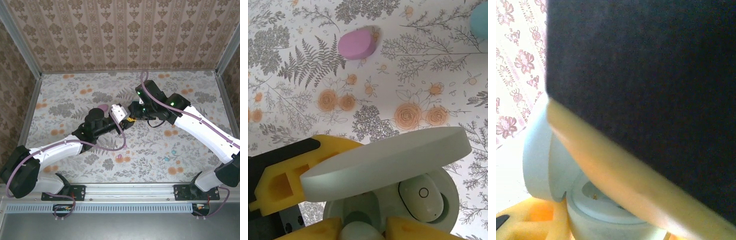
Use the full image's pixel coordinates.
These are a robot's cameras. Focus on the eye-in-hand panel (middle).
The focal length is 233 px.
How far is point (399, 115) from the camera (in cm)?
35.0
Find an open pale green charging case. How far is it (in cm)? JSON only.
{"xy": [448, 199], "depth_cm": 9.8}
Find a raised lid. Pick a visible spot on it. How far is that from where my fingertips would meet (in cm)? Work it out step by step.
Where the fingertips would meet: at (363, 227), depth ≈ 9.3 cm
Raised lid: at (388, 160), depth ≈ 6.2 cm
Ahead = object depth − fingertip depth = 6.2 − 9.3 = -3.1 cm
Right of the fingertips ≈ 0.6 cm
Down from the fingertips ≈ -3.0 cm
Straight-line distance = √(ahead² + right² + down²) = √((-3.1)² + 0.6² + (-3.0)²) = 4.4 cm
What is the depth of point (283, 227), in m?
0.136
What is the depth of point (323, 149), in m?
0.102
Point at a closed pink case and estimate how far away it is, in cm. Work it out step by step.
Pixel: (356, 43)
Edges: (339, 51), (373, 39)
Size in the image = √((373 − 339)² + (51 − 39)²) = 36 px
Actual size ≈ 5.9 cm
Distance from the camera = focal length × actual size / size in the image = 233 × 5.9 / 36 = 38.2 cm
